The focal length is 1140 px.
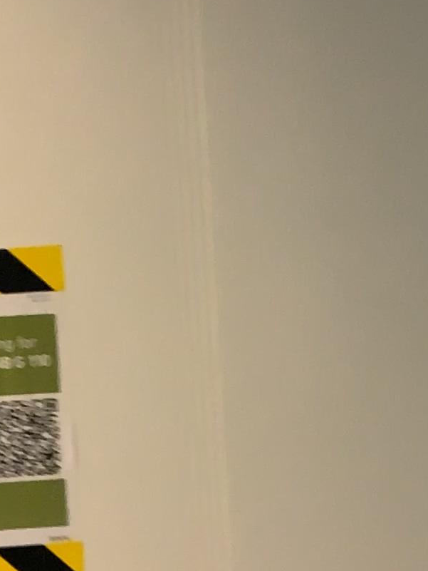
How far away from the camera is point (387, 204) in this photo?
1.21 meters

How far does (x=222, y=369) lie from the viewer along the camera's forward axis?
1226mm

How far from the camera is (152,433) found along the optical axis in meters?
1.23

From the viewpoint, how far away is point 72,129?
123 cm

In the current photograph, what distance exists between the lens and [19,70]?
123 cm

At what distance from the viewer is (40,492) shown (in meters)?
1.24

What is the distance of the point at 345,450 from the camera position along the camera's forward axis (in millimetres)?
1216

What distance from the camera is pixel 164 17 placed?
1.22 meters

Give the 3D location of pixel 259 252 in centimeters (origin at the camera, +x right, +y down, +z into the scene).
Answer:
(5, -4, 122)

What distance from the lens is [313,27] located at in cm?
121
